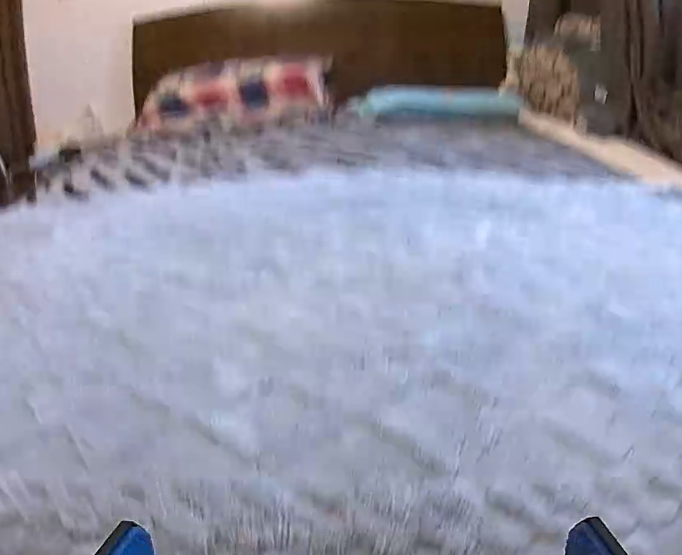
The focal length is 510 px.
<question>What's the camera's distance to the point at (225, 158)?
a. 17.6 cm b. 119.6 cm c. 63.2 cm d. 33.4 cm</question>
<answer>b.</answer>
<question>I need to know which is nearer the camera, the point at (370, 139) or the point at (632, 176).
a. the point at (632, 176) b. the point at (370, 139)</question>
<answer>a.</answer>
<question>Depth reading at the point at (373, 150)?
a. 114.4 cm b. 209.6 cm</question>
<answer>a.</answer>
